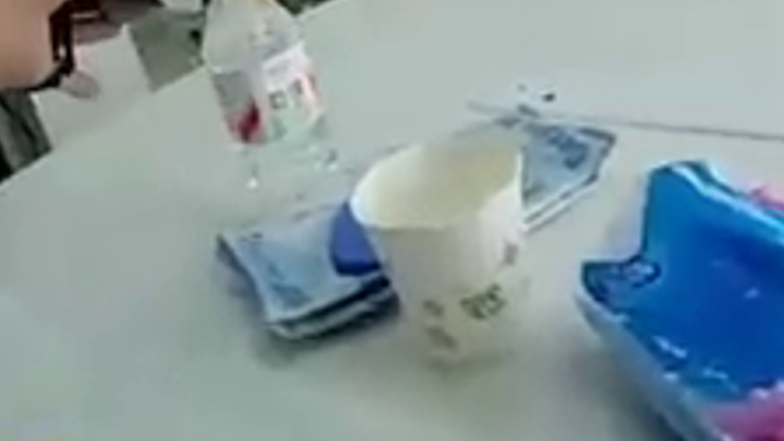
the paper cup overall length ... 0.099 metres
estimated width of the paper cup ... 0.059 metres
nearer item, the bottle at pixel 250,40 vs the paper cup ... The paper cup
